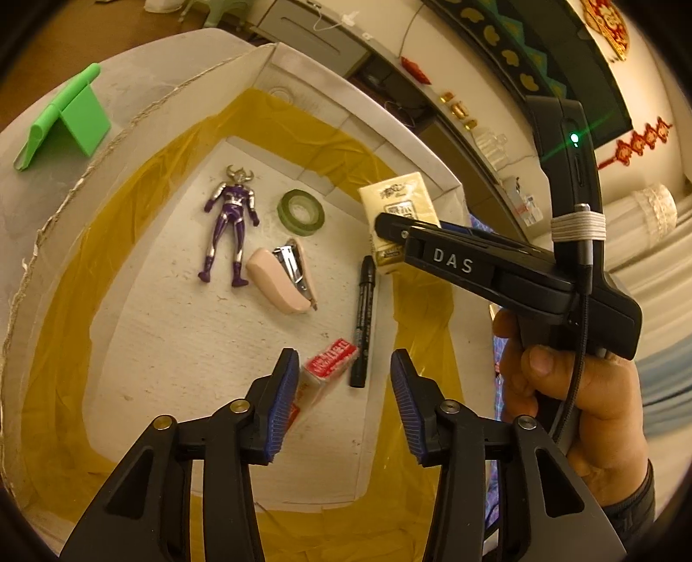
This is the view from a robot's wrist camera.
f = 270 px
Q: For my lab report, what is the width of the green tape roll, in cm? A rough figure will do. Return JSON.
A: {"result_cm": 5}
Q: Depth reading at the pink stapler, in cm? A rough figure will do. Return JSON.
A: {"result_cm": 19}
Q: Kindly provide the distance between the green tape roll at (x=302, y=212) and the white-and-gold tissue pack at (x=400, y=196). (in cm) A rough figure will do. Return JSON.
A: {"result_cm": 10}
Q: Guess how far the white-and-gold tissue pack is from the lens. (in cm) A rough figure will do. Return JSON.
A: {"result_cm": 19}
